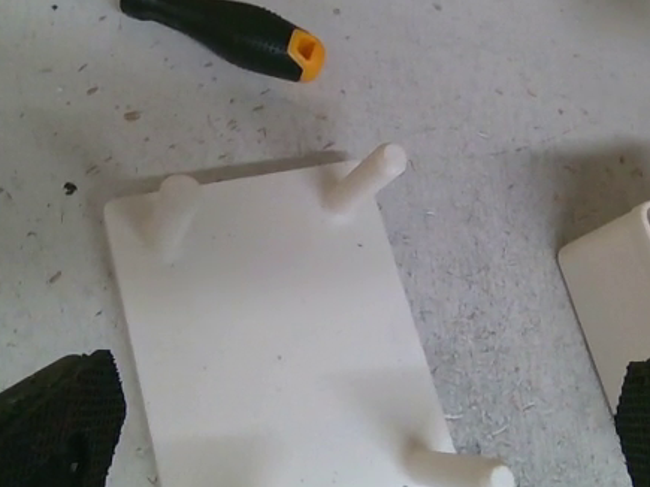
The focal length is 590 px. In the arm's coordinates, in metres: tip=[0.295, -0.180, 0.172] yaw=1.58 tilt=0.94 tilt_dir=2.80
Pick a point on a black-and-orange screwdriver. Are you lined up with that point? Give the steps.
Black-and-orange screwdriver: pixel (248, 36)
Where the gripper would land if it went straight down: (214, 418)
Offset right in the picture ≈ -0.004 m
Offset up in the picture ≈ 0.166 m
Picture right, in the arm's axes = (cos(yaw), sin(yaw)) = (cos(1.58), sin(1.58)) = (-0.009, 1.000)
Picture up, in the arm's axes = (-sin(yaw), cos(yaw)) = (-1.000, -0.009)
Move = offset right · picture right + offset up · picture up = -0.004 · (-0.009, 1.000) + 0.166 · (-1.000, -0.009) = (-0.166, -0.005) m
Target = tip + move = (0.295, -0.180) + (-0.166, -0.005) = (0.129, -0.185) m
Distance to move = √((-0.166)² + (-0.005)²) = 0.166 m
Lined up (within 0.02 m)? 0.166 ≥ 0.02, so no
